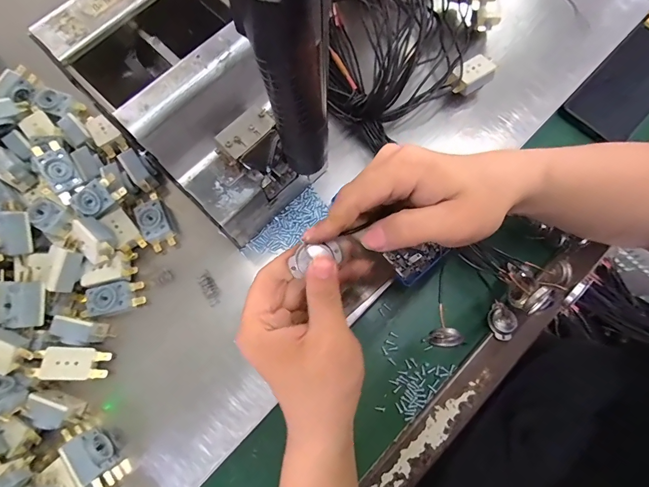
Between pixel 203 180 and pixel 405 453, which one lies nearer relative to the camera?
pixel 203 180

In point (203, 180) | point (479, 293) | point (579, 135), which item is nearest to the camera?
point (203, 180)

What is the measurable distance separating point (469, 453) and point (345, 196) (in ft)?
0.903

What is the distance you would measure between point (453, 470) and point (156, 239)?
0.353 m

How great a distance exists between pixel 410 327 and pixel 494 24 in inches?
13.49

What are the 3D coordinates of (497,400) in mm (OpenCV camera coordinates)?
(172, 156, 352)

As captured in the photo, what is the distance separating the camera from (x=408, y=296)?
0.361m

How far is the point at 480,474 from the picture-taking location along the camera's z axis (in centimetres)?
30.7

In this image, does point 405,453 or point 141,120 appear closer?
point 141,120

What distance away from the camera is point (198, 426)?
315 millimetres

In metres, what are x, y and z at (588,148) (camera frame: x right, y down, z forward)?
(0.212, -0.077, 0.285)

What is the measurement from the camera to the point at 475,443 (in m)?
0.330

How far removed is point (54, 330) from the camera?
0.313 metres

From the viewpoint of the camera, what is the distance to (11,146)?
1.183ft

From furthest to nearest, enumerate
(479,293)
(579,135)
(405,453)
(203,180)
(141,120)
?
(579,135) → (479,293) → (405,453) → (203,180) → (141,120)

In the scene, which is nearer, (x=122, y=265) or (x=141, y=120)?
(x=141, y=120)

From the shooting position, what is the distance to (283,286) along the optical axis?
9.36 inches

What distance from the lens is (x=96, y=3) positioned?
0.250 meters

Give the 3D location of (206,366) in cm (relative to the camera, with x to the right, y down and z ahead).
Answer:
(-10.8, 11.3, 32.7)

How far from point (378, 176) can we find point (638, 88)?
0.499 m

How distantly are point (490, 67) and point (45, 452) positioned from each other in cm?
55.3

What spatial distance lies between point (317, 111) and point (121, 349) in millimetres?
288

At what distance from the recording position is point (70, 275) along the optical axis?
32.0 centimetres
